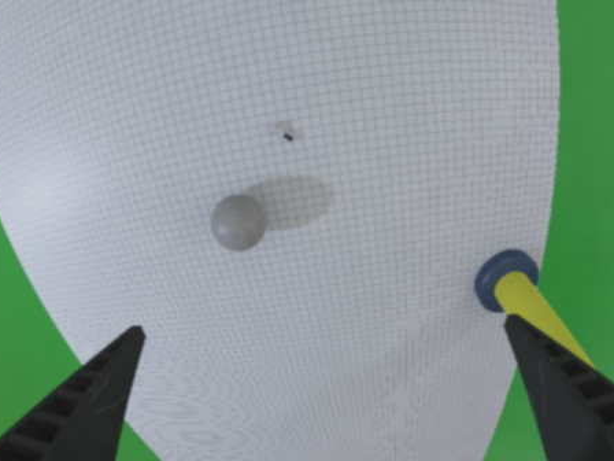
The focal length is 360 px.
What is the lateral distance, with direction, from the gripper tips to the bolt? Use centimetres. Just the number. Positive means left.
3.5
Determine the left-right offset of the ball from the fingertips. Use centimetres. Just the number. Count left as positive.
7.4
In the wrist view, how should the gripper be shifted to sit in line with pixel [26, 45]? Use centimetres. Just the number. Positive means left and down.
(32.3, -11.4)
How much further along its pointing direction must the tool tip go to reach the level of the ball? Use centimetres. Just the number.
22.8
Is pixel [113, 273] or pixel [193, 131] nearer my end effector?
pixel [193, 131]
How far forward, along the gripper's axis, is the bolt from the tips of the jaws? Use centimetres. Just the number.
27.8
